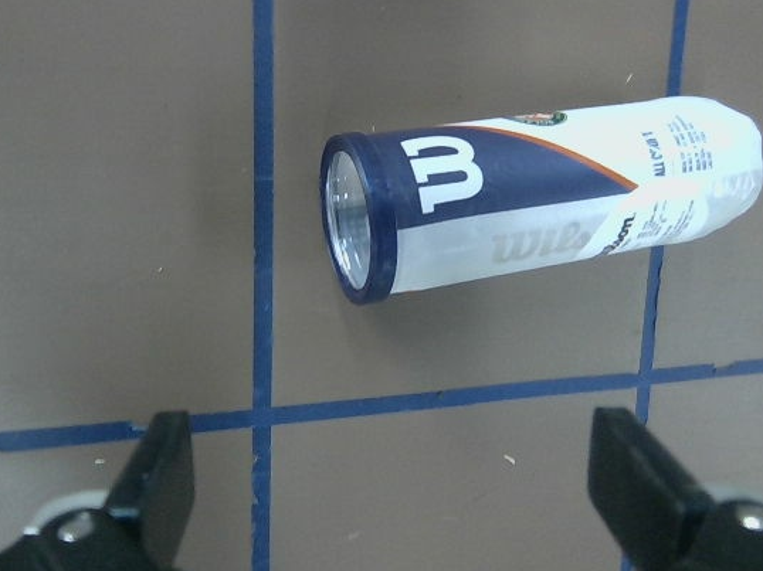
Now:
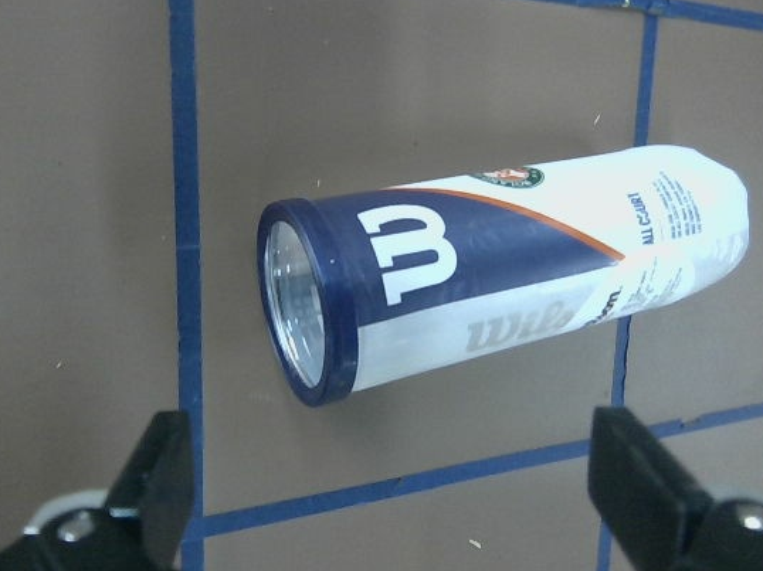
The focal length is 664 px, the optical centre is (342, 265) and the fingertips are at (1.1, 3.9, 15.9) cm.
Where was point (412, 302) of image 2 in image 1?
[443, 213]
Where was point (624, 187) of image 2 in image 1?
[640, 127]
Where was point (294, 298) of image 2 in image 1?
[349, 219]
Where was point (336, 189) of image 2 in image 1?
[388, 127]
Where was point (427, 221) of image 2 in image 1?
[459, 148]
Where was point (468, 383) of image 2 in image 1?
[505, 308]
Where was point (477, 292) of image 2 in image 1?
[500, 208]
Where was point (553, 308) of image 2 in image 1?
[570, 228]
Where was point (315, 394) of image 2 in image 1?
[362, 294]
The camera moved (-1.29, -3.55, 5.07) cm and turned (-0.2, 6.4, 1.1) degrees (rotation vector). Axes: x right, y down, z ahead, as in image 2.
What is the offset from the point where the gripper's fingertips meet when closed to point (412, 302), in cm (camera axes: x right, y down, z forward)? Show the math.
Same point in image 1: (443, 213)
Lens distortion: small
Corrected for the turn = (443, 213) rotated by (0.2, -6.4, -1.1) degrees = (367, 210)
Disparity in y = 210 - 302 = -92 px
Pixels from centre = 210 - 265 = -55 px
Depth = (focal length · move down - pixels from centre · move ahead) / disparity = (664 · (-3.55) - (-55) · 5.07) / (-92) = (-2357.2 - (-278.85)) / (-92) = -2078.35 / (-92) = 22.6 cm
Right of the camera = (x - centre x) · depth / focal length = (412 - 342) · 22.6 / 664 = 2.4 cm
Down from the camera = (y - centre y) · depth / focal length = (302 - 265) · 22.6 / 664 = 1.3 cm
From the fingertips = (right, down, depth) - fingertips = (2.4, 1.3, 22.6) - (1.1, 3.9, 15.9) = (1.3, -2.6, 6.7) cm
Between the fingers? no
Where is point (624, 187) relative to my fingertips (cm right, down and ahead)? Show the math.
Same point in image 1: (640, 127)
Lens distortion: small
Corrected for the turn = (640, 127) rotated by (0.2, -6.4, -1.1) degrees = (552, 126)
Disparity in x = 552 - 624 = -72 px
Pixels from centre = 552 - 342 = 210 px
Depth = (focal length · move right - pixels from centre · move ahead) / disparity = (664 · (-1.29) - 210 · 5.07) / (-72) = (-856.56 - 1064.7) / (-72) = -1921.26 / (-72) = 26.7 cm
Right of the camera = (x - centre x) · depth / focal length = (624 - 342) · 26.7 / 664 = 11.3 cm
Down from the camera = (y - centre y) · depth / focal length = (187 - 265) · 26.7 / 664 = -3.1 cm
From the fingertips = (right, down, depth) - fingertips = (11.3, -3.1, 26.7) - (1.1, 3.9, 15.9) = (10.2, -7.0, 10.8) cm
Between the fingers? no
